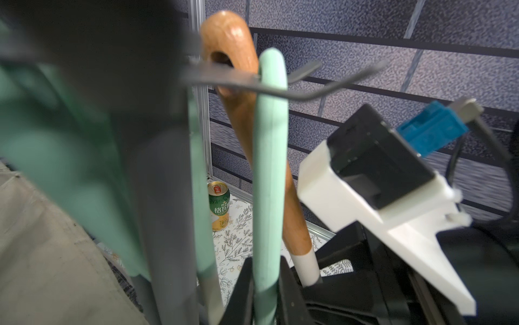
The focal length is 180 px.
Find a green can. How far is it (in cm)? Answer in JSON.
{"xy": [219, 190], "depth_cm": 45.0}
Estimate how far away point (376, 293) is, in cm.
9.8
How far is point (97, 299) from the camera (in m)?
0.21
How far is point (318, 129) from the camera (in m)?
0.48
